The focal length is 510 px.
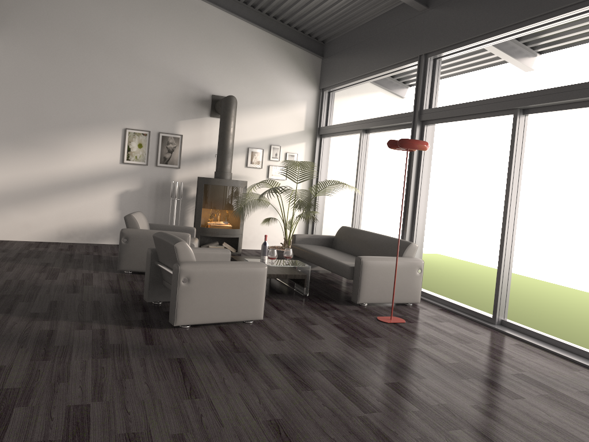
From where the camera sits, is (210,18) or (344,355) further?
(210,18)

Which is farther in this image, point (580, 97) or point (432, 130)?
point (432, 130)

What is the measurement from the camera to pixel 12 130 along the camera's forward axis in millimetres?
7790

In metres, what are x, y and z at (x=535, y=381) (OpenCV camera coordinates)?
(1.74, 1.30, 3.69)

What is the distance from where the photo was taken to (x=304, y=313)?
502 centimetres

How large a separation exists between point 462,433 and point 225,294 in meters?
2.22

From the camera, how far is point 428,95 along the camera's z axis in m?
6.54

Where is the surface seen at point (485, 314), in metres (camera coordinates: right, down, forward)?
(2.02, 1.19, 5.37)

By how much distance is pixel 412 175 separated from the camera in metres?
6.60

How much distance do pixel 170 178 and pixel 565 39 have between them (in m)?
6.26

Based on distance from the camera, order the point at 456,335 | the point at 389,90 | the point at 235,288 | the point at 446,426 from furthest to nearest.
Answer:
the point at 389,90
the point at 456,335
the point at 235,288
the point at 446,426

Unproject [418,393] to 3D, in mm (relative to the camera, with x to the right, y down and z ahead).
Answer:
(797, 1234, 3276)

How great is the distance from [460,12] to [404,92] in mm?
4349

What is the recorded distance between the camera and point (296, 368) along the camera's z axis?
3520mm

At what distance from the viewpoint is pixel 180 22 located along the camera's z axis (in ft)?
28.2

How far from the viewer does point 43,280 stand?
17.8ft

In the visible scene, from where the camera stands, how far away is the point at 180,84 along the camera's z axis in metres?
8.65

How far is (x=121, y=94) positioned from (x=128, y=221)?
296 centimetres

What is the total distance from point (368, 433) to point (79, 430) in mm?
1444

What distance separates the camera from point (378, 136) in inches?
398

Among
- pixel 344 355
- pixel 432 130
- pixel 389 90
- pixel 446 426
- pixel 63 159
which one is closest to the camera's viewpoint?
pixel 446 426

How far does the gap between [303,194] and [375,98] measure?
2.41 meters

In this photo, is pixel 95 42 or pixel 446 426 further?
pixel 95 42
